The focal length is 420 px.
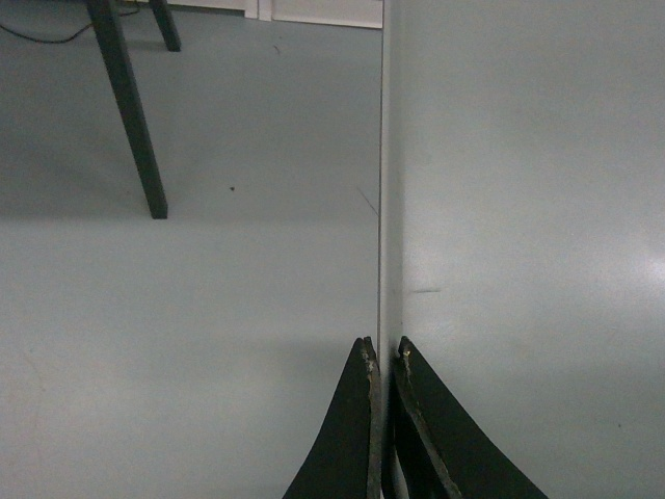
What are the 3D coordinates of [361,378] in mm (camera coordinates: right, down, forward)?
(3, 23, 81)

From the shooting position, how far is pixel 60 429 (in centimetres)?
81.4

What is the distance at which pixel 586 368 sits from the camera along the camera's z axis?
108 mm

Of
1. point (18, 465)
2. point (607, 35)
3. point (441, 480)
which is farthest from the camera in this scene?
point (18, 465)

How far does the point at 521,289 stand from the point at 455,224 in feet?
0.081

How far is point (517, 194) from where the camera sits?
12.0 cm

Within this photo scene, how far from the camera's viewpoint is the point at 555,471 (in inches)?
4.21

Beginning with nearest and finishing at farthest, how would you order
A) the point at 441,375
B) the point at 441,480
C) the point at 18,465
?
the point at 441,480 < the point at 441,375 < the point at 18,465

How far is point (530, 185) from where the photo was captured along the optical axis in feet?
0.398

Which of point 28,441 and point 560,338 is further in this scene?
point 28,441

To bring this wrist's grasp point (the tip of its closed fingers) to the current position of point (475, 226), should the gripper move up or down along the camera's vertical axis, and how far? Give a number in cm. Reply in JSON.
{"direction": "up", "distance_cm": 3.1}

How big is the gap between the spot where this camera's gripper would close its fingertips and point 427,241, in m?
0.037

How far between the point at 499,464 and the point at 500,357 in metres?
0.048

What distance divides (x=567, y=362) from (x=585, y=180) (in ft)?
0.174

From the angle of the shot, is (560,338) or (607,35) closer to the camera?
(560,338)

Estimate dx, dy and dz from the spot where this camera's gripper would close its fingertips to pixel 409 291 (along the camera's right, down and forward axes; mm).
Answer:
(10, -13, 17)

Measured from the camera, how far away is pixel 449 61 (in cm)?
13.6

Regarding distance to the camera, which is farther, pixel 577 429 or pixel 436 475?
pixel 577 429

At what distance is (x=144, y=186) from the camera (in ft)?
3.101

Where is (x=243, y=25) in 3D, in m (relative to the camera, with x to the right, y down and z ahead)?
(-0.308, -0.715, 1.294)

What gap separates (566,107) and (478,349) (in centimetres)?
8.1

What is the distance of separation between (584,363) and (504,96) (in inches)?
3.17

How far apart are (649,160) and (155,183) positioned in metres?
0.973

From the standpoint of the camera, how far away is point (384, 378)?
9.3 centimetres

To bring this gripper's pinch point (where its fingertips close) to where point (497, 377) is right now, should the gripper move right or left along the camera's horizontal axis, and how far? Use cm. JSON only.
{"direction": "right", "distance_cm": 3.0}

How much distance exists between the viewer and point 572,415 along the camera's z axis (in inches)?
4.22

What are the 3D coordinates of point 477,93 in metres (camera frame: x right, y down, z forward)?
(0.041, -0.050, 0.129)
